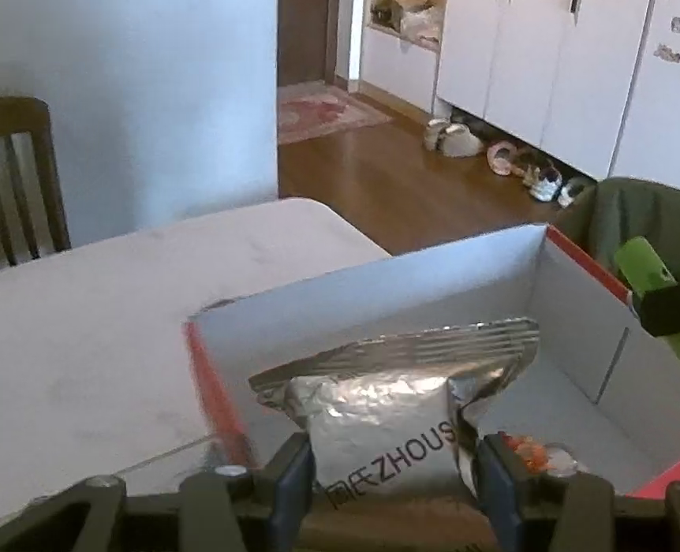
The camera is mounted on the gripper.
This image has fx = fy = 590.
1. Where in the image can you see a silver foil packet? Answer "N/A" if you can't see it.
(390, 403)
2. how far is it the spot at (310, 188) to the red-edged cardboard box seen at (580, 316)
(Unit: centimetres)
Answer "N/A" if you can't see it.
About 182.6 centimetres apart.
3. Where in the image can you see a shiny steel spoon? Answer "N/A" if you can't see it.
N/A
4. At which pixel can you see the pale table, and how far away, in centimetres? Answer "N/A" if you can't see it.
(20, 340), 43.5 centimetres
5. Which is closest to the camera between the spot at (12, 304) and the spot at (338, 118)?
Should be the spot at (12, 304).
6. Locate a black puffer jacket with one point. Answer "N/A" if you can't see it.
N/A
